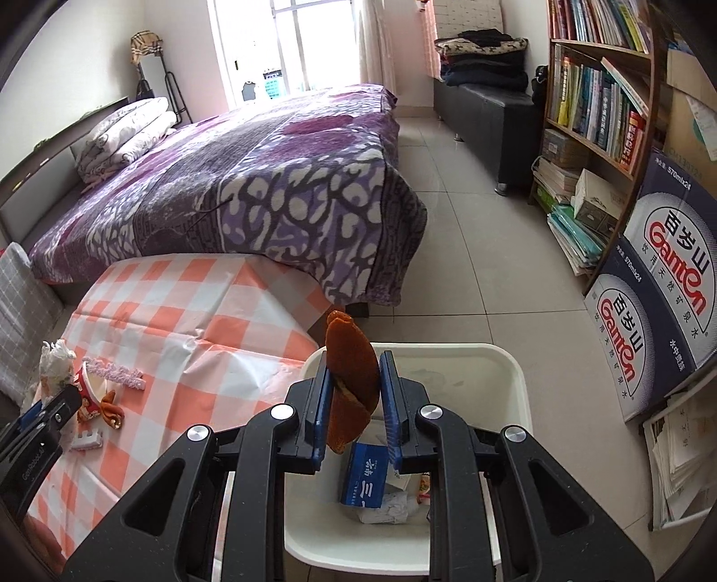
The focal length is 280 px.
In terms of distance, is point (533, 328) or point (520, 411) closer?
point (520, 411)

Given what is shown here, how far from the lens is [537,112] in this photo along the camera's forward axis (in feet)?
2.11

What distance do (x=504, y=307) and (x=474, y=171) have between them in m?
0.81

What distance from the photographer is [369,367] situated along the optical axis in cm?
10.9

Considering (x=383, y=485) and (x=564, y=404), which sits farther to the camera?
(x=564, y=404)

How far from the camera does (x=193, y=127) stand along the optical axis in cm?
135.0

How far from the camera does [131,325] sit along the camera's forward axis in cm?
31.7

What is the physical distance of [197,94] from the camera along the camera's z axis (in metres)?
1.75

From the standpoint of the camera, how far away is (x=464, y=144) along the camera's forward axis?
1.40 metres

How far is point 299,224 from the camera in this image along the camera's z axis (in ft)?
1.34

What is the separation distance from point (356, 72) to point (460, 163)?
1.40 m

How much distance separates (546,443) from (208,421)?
560 millimetres

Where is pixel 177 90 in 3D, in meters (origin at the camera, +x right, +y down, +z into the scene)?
(-1.729, -1.929, 1.660)

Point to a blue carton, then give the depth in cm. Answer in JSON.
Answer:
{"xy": [365, 479], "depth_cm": 34.0}

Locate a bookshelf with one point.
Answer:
(596, 98)

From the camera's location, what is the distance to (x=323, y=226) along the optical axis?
39.0 centimetres

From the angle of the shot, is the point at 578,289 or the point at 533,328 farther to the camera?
the point at 578,289

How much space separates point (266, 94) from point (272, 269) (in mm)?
3896

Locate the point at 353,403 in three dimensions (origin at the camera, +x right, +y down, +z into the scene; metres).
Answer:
(-0.002, 0.045, 0.107)

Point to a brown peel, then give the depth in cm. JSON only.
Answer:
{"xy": [350, 371], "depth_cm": 10.7}

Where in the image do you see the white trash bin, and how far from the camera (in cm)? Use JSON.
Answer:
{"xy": [511, 371], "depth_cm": 24.1}
